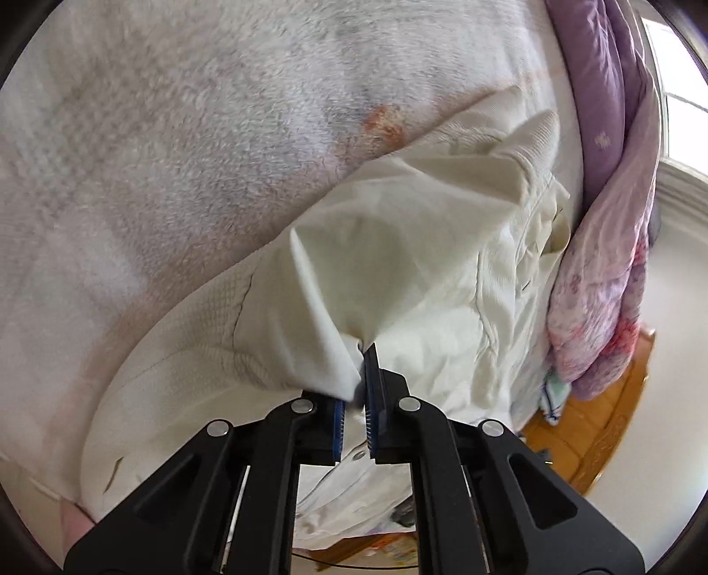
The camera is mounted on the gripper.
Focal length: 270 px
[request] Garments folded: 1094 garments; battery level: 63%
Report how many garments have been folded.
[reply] 1094 garments have been folded.
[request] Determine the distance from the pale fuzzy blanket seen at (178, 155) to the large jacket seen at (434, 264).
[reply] Approx. 140 millimetres
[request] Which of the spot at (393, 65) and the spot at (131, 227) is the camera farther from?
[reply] The spot at (393, 65)
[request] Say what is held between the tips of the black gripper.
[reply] A fold of cream-white fabric is between the gripper tips.
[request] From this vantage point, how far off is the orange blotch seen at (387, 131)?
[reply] Approx. 156 millimetres
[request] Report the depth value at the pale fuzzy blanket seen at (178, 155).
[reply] Approx. 99 millimetres
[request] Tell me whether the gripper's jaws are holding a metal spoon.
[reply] No, the jaws are holding cloth.
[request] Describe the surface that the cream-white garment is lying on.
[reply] It is lying on a pale, soft-textured blanket or cover with some reddish staining.
